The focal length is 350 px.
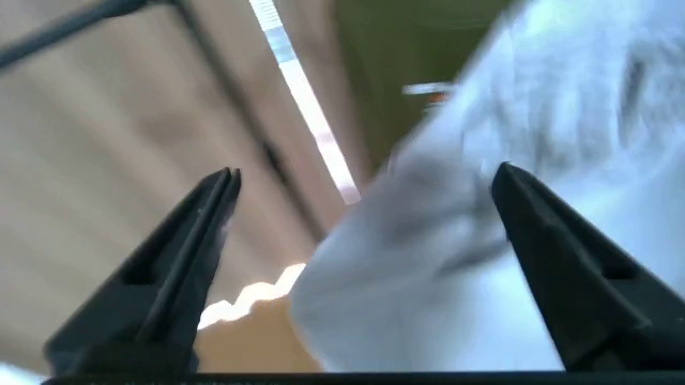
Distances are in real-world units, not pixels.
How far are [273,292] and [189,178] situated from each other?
0.603 meters

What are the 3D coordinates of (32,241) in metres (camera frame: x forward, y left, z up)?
(0.879, 0.774, -0.123)

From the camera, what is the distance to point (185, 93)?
2.369 ft

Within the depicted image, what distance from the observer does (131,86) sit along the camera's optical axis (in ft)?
2.256

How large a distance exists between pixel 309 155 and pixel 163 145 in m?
0.340

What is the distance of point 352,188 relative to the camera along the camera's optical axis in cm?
100.8

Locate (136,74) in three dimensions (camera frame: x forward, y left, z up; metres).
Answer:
(0.674, 0.391, 0.231)

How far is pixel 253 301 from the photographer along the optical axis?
4.289ft

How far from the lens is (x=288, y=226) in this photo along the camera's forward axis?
1.061 metres

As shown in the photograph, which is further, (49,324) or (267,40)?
(49,324)

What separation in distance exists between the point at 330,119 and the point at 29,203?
729mm

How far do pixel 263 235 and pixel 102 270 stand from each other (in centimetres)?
47.5

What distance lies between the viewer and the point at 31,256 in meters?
0.911

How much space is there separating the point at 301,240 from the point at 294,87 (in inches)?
20.81

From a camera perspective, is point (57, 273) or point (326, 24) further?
point (57, 273)

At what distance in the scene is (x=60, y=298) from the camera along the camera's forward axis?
3.455 feet

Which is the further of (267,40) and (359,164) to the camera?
(359,164)

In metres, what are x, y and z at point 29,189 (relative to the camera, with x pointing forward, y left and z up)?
(0.783, 0.696, 0.007)

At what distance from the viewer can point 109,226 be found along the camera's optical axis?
2.984 ft

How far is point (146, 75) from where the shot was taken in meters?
0.680

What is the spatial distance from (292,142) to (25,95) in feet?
1.716
